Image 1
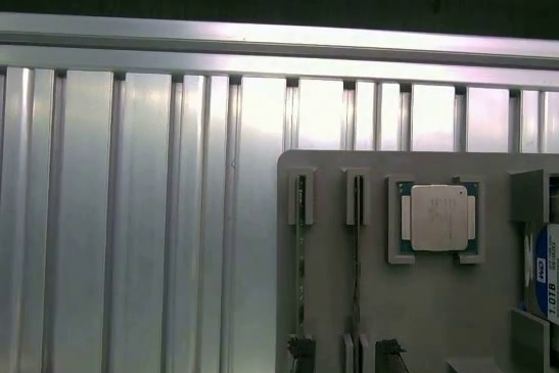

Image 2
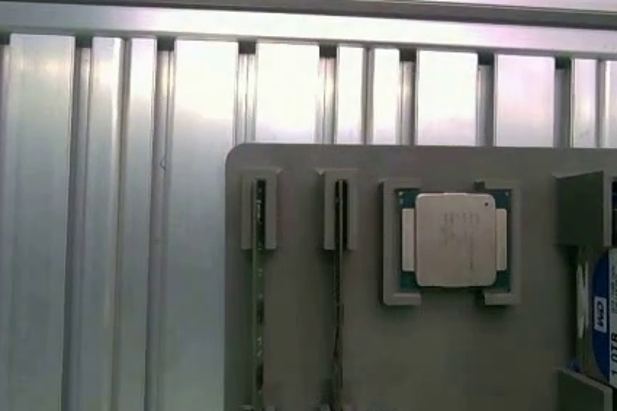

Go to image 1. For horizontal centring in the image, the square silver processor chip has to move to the left.
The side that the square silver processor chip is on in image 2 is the right.
